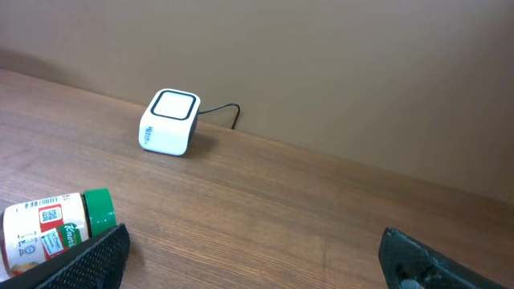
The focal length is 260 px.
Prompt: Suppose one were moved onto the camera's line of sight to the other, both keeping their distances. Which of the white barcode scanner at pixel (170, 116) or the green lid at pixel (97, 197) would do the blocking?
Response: the green lid

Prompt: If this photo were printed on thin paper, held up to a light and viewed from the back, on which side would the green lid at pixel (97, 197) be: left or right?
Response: right

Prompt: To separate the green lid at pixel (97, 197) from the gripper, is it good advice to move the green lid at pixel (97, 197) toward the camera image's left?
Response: yes

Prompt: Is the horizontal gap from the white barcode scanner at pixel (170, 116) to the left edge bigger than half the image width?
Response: no

